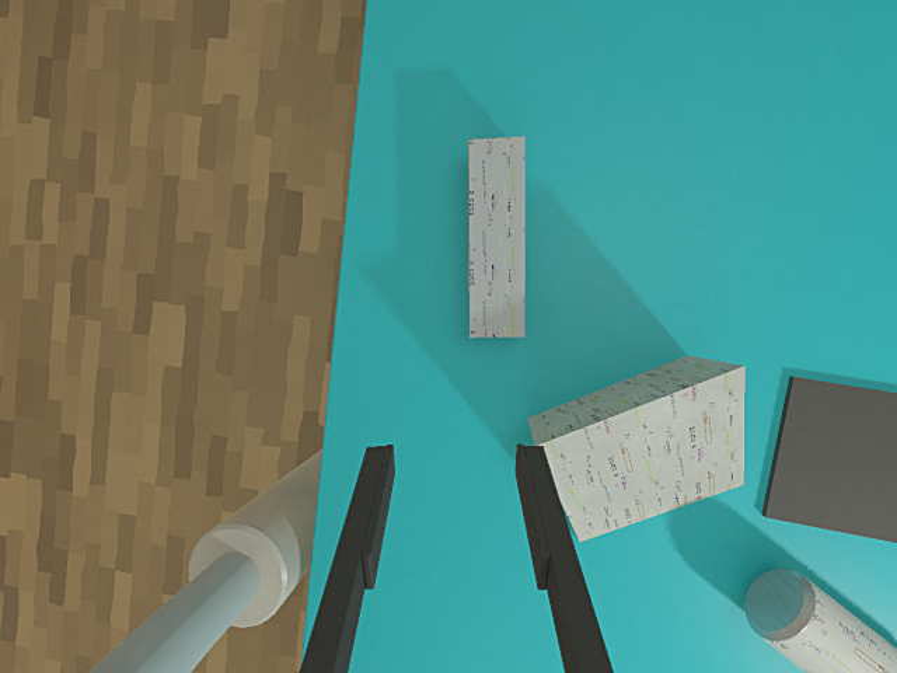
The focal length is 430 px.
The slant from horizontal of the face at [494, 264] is 0 deg.
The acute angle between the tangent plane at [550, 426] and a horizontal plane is 90 deg.
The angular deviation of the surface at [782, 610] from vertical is 0 deg.
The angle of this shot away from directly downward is 7 deg.
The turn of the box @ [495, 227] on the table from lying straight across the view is 90 deg.
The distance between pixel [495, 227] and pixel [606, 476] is 8 inches.
